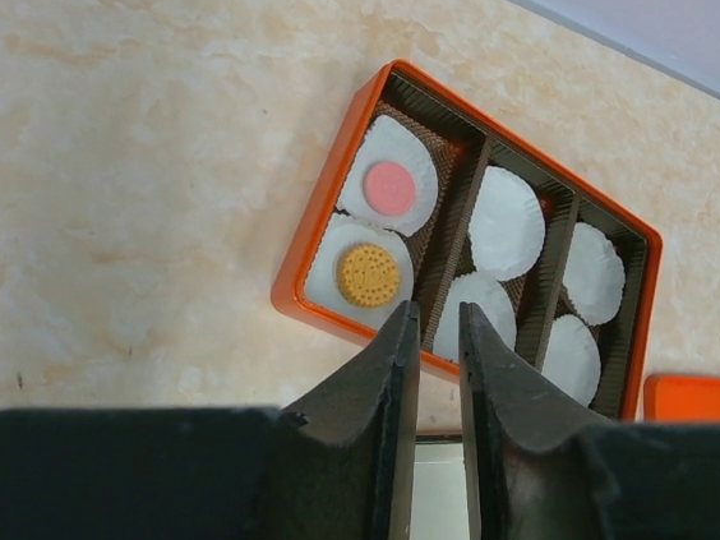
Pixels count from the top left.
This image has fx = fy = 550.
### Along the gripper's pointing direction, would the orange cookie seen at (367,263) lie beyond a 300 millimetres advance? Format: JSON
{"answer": false}

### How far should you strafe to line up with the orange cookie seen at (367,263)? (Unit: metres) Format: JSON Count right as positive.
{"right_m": -0.054}

